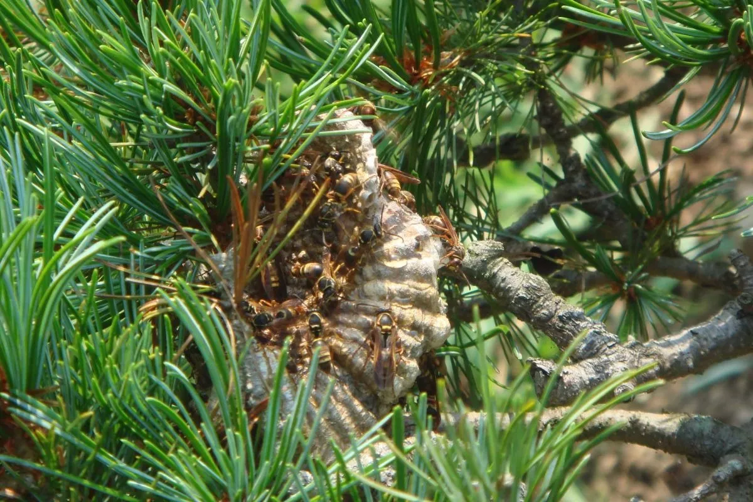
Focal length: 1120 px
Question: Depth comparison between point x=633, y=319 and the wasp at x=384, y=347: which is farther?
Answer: Point x=633, y=319

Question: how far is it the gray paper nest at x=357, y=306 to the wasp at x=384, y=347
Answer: 0.6 inches

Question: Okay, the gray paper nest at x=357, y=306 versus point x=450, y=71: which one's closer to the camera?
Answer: The gray paper nest at x=357, y=306

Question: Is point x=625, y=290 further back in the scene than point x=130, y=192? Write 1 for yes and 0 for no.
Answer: 1

